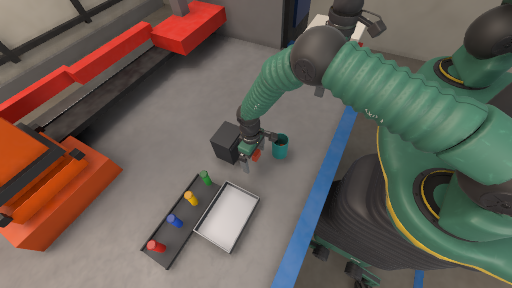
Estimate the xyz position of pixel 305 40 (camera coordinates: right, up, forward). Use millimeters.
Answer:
(75, 157, 316)

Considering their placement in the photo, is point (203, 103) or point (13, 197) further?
point (203, 103)

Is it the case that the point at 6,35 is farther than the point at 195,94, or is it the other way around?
the point at 6,35

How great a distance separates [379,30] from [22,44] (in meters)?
3.79

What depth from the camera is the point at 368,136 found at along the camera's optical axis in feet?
6.50

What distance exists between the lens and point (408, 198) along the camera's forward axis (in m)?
0.38

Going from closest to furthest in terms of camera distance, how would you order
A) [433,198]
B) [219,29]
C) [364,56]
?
[364,56]
[433,198]
[219,29]

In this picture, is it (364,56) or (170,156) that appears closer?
(364,56)

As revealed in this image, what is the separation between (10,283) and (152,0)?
423.7 cm

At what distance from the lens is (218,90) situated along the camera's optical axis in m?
1.15

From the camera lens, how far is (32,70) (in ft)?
8.52

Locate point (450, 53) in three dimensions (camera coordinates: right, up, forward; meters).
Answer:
(2.213, 1.030, 2.374)

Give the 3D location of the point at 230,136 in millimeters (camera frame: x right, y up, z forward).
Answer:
(-99, 29, 807)

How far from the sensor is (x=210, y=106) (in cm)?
108.5

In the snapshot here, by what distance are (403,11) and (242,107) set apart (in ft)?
9.05

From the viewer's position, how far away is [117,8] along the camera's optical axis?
3.23 meters

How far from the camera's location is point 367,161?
2.679 feet

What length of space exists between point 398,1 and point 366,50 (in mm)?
2778

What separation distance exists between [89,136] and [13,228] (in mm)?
457

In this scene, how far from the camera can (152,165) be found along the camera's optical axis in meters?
0.90

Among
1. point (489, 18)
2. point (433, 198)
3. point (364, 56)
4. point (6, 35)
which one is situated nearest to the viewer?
point (364, 56)

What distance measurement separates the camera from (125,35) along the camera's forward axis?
3.544 ft

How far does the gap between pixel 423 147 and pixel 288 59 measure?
0.24 metres
